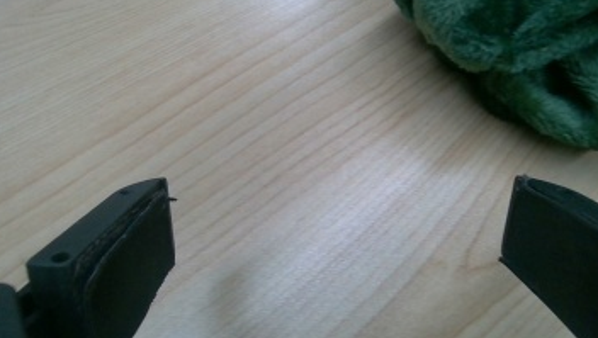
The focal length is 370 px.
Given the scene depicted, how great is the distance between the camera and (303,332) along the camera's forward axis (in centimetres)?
11.6

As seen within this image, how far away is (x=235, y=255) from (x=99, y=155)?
74 mm

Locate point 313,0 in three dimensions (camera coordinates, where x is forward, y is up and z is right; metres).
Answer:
(0.190, 0.086, 0.007)

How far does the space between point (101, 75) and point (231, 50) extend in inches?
2.49

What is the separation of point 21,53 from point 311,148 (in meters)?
0.159

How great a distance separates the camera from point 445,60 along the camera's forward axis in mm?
165

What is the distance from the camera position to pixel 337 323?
0.117m

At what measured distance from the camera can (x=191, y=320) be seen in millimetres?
120

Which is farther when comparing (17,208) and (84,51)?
(84,51)

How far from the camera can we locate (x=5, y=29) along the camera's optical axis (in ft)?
0.640

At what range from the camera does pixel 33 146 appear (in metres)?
0.156

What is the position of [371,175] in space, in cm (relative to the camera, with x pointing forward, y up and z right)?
(14.1, -0.3, 2.7)

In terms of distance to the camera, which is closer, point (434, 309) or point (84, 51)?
point (434, 309)

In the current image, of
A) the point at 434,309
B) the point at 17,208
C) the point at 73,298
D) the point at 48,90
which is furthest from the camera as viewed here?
the point at 48,90

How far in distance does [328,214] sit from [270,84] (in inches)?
2.63

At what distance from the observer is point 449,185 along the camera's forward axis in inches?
5.38

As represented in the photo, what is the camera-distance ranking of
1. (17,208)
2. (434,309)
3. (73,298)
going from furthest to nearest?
(17,208) > (434,309) > (73,298)

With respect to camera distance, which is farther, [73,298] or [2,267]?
[2,267]

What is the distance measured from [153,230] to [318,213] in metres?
0.066

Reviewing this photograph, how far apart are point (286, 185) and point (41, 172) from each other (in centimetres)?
10.1

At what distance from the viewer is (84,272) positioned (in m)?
0.059

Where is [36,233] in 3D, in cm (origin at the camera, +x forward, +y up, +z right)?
(13.7, -2.4, -9.9)

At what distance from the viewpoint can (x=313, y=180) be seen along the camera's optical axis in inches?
5.56
